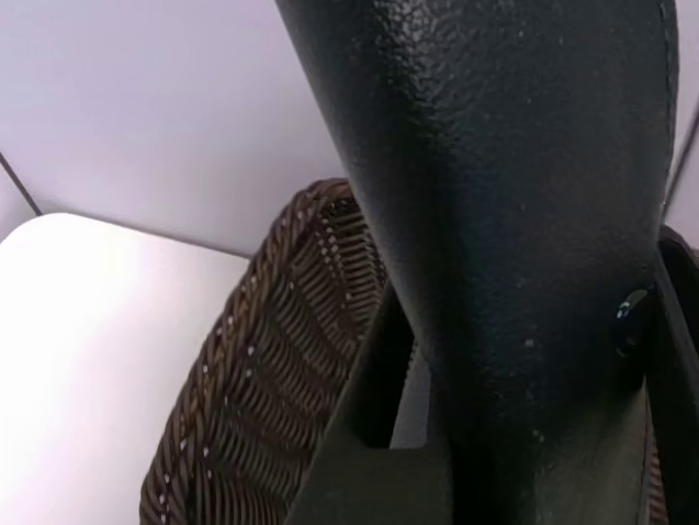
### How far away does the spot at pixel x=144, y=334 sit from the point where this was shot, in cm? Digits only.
45.8

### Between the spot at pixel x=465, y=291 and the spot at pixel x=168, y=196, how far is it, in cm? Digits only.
41.5

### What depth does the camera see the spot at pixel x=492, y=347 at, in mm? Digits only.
73

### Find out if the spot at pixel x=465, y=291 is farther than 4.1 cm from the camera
yes

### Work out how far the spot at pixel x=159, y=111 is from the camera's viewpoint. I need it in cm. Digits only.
40.1

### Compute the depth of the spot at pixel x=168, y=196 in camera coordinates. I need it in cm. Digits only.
46.5

